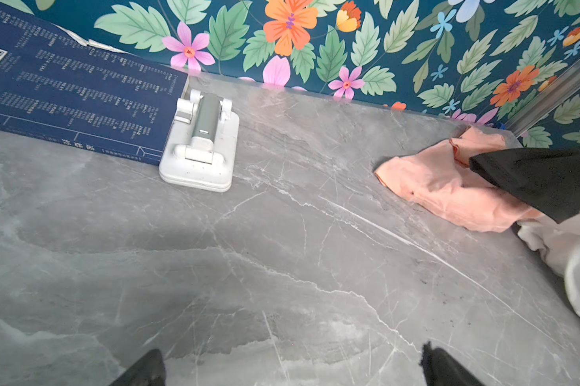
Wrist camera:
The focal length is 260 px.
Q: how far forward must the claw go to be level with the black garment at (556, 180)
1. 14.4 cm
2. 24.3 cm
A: 2
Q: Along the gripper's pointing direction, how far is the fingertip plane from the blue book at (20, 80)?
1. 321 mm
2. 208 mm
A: 2
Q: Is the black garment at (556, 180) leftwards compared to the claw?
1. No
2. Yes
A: 1
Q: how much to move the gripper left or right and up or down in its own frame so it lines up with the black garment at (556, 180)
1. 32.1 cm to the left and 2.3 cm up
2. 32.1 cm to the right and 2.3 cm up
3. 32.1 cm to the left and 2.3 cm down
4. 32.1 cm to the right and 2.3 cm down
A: 4
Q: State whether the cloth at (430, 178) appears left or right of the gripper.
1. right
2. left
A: 1
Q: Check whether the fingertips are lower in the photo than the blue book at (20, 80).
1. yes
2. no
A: 1
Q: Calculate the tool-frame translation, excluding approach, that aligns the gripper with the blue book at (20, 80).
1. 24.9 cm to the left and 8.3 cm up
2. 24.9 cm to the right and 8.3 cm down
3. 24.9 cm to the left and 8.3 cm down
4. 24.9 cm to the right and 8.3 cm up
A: 1
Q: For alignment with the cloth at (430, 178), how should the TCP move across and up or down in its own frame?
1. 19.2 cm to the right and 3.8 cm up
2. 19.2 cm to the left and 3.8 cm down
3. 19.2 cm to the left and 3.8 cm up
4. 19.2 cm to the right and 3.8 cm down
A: 4
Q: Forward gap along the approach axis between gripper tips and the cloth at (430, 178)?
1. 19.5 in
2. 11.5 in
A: 2
